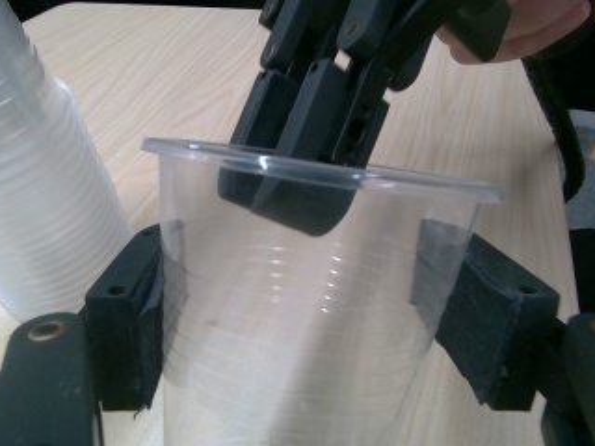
> What's the camera's distance to the spot at (112,229)? In cm, please. Leave out the unit.
18.4
> Please tell me the depth of the spot at (473,77) as seen from the camera. In cm, please. Leave out the unit.
34.3
> Is the spot at (530,342) set back farther from the camera than the spot at (283,34)? Return a boolean.
false
> Guess how far the spot at (134,402) is from the lens. In cm, please. Leave out the unit.
7.1
> Estimate the camera's range to the spot at (458,118). In cm, please. Leave out the unit.
30.1
> What is the depth value of the spot at (428,166)? In cm, please. Leave out the unit.
26.4
